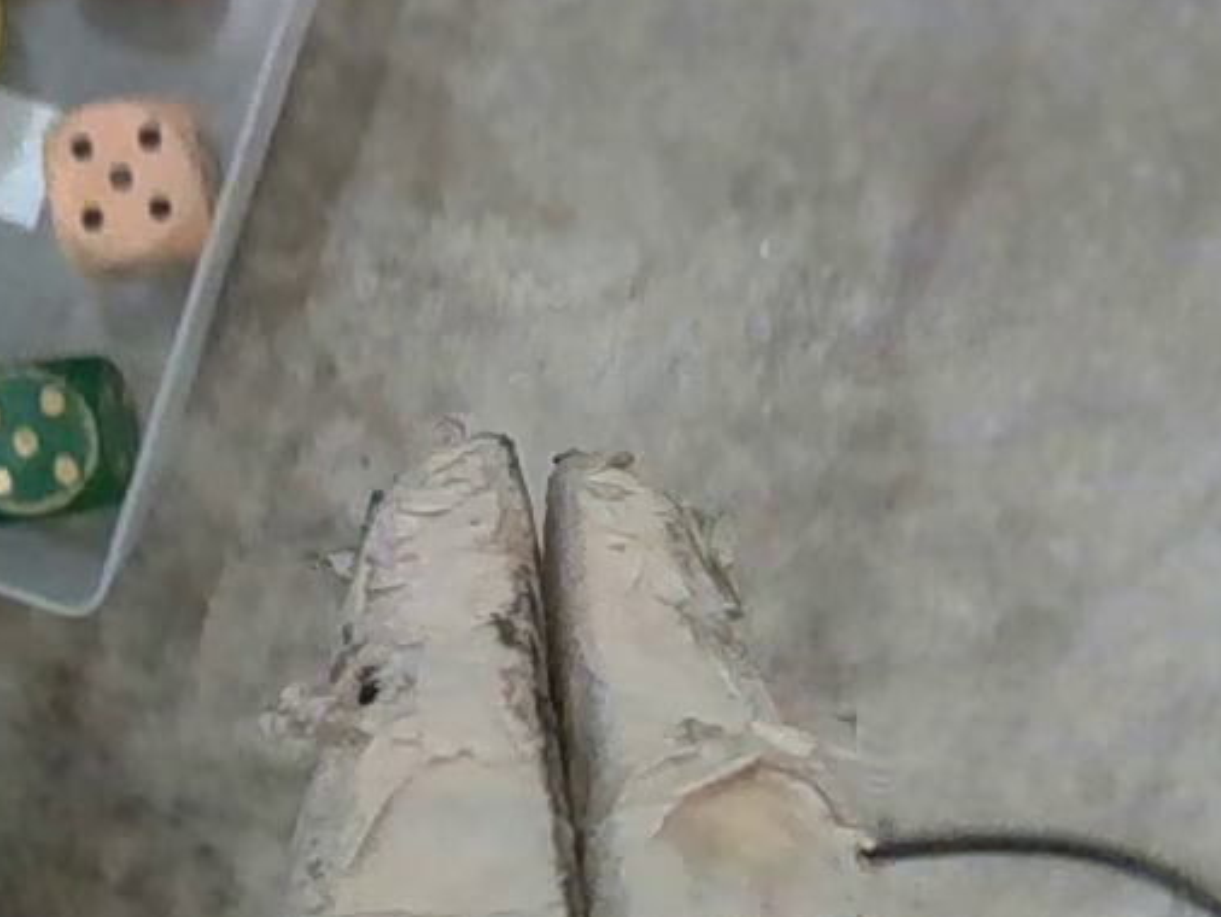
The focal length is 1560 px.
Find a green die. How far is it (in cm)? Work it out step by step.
Location: (44, 413)
Endpoints: (35, 363), (52, 517)
Size in the image = √((52 − 35)² + (517 − 363)²) = 155 px
Real size ≈ 4.9 cm
Depth = focal length × real size / size in the image = 1560 × 4.9 / 155 = 49.3 cm
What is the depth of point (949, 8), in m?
0.52
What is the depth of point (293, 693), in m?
0.55
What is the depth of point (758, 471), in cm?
53.4
